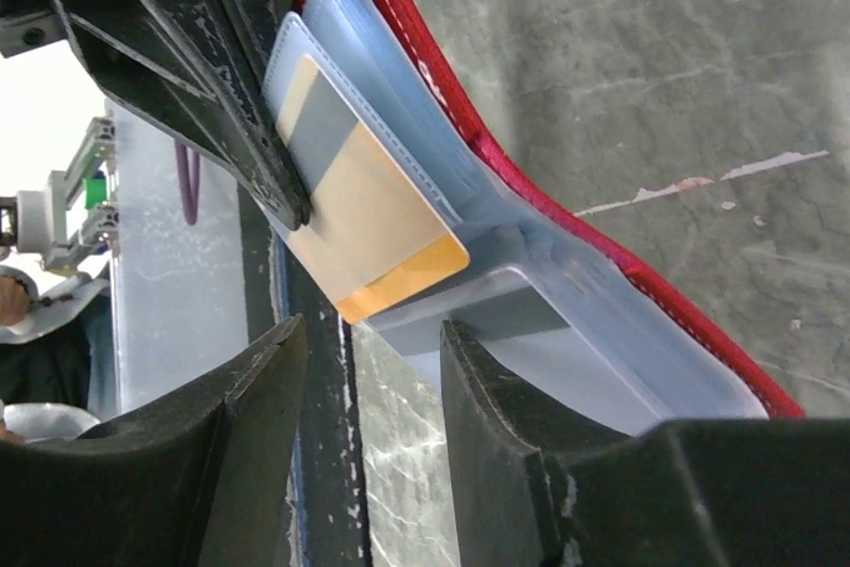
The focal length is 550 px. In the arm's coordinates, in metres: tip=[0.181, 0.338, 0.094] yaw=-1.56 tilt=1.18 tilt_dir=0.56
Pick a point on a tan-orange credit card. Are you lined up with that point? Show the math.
Tan-orange credit card: at (384, 223)
Going straight down, the gripper lands at: (400, 329)
Offset right in the image ~ 0.021 m (measured parallel to the ground, though from here the point appears left of the landing spot)
Offset up in the image ~ 0.027 m
Image right, in the arm's axes = (cos(yaw), sin(yaw)) = (cos(-1.56), sin(-1.56)) = (0.011, -1.000)
Image up, in the arm's axes = (-sin(yaw), cos(yaw)) = (1.000, 0.011)
Move = offset right * image right + offset up * image up = 0.021 * (0.011, -1.000) + 0.027 * (1.000, 0.011) = (0.027, -0.021) m
Target = tip + move = (0.181, 0.338) + (0.027, -0.021) = (0.208, 0.317) m
Length of the move = sqrt(0.027**2 + (-0.021)**2) = 0.034 m
Lined up (within 0.02 m)? 0.034 >= 0.02, so no
